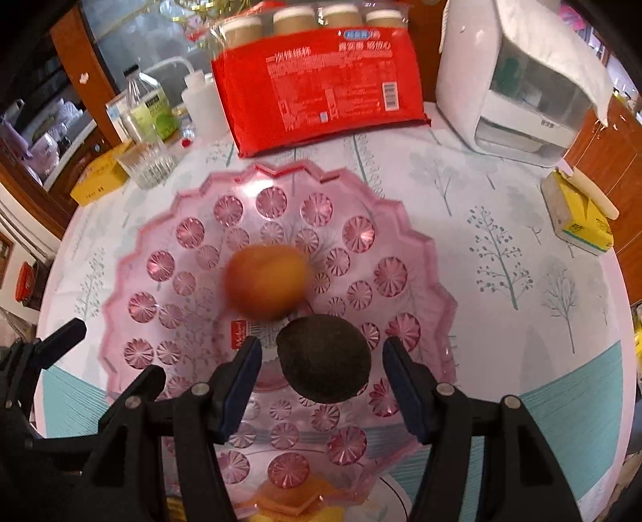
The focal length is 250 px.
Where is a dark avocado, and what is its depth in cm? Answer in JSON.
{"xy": [322, 361], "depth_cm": 13.6}
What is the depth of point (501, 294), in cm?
20.2
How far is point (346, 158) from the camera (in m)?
0.291
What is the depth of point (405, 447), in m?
0.105
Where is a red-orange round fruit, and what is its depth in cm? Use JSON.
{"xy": [267, 282], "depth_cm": 16.3}
